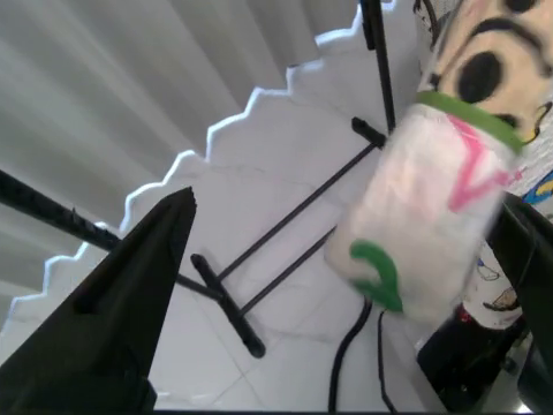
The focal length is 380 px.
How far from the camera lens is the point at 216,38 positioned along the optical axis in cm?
121.9

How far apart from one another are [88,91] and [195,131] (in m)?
0.372

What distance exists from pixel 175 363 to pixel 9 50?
925mm

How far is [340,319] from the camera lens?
1.017m

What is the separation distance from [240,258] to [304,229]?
0.222m

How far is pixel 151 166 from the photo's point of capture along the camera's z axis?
4.608 feet

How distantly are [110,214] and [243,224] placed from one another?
505 millimetres

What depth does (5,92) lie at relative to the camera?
1017 mm

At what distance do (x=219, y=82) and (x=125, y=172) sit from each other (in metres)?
0.459

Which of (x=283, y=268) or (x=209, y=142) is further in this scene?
(x=209, y=142)

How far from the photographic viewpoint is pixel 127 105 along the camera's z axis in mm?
1219

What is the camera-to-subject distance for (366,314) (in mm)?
999

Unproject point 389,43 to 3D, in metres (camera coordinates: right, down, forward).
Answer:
(0.438, -0.632, 1.408)

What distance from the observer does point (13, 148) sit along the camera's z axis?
1096 mm

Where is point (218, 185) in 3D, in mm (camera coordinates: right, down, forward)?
(-202, -80, 1360)

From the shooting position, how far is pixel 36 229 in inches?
50.47

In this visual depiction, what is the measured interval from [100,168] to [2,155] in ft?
0.907

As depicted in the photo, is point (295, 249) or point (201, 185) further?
point (201, 185)

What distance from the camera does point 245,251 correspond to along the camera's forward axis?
120.1 cm

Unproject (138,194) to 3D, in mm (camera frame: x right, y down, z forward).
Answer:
(-513, -50, 1457)

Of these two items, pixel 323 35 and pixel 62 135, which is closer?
pixel 62 135
